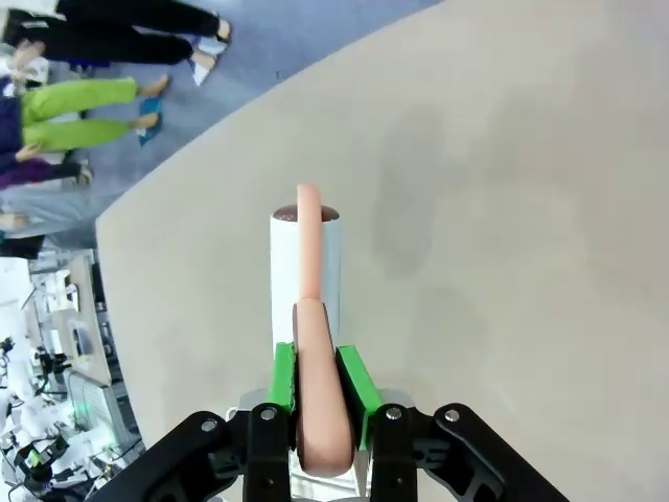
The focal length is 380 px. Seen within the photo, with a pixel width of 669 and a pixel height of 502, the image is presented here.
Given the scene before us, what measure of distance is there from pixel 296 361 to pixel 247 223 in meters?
0.350

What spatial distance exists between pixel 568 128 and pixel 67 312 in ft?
8.206

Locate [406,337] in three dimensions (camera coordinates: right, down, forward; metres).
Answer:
(0.067, 0.075, 0.350)

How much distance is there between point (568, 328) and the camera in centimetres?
25.8

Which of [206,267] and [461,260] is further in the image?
[206,267]

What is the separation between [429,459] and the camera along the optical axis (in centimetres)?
9.9

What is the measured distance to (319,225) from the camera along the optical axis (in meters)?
0.187

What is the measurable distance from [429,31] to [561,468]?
41.5cm

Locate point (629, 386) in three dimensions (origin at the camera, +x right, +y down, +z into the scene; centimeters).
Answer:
(23.8, 10.4, 22.7)

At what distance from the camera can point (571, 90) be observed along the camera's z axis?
231 mm

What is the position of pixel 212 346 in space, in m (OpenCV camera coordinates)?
(-0.189, 0.137, 0.550)

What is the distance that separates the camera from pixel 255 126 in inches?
17.07

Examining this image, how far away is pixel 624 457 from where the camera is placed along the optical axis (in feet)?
0.744

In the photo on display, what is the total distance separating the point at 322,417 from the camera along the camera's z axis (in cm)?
11.0

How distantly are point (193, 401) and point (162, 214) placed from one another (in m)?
0.337

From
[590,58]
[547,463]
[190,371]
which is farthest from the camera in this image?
[190,371]

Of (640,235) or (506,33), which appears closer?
(640,235)

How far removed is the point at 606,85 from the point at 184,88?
2.145 meters

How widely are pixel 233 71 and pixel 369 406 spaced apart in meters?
1.842

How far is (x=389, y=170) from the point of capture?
0.338 meters

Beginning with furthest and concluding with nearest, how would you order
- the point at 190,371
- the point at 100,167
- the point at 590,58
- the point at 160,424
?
the point at 100,167 > the point at 160,424 > the point at 190,371 > the point at 590,58

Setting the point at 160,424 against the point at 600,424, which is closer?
the point at 600,424

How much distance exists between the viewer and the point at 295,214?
203 millimetres
